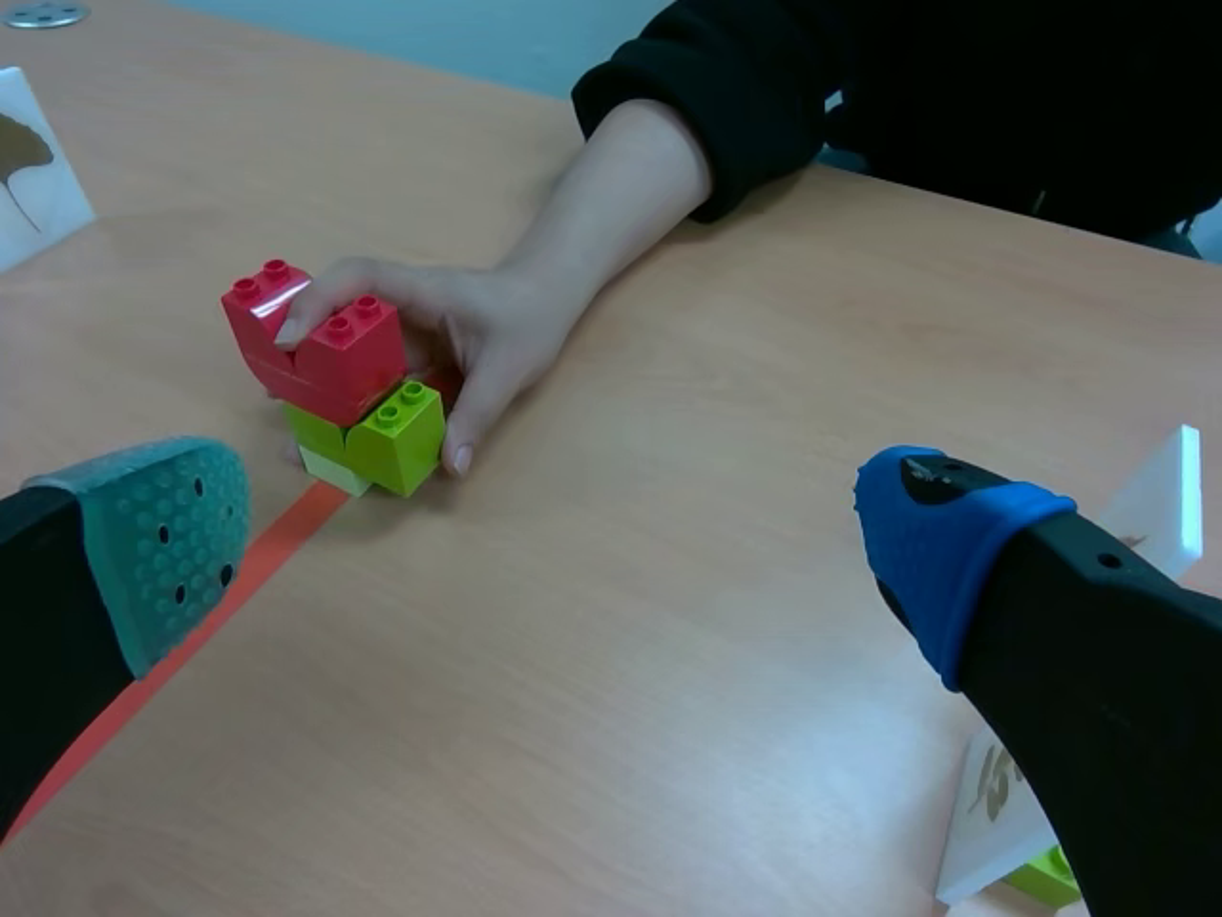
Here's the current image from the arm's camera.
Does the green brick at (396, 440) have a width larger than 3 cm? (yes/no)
Yes.

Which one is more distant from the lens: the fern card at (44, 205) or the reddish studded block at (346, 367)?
The fern card.

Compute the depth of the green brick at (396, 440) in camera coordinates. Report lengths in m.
0.308 m.

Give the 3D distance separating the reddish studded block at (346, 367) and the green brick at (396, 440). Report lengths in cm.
3.6 cm.

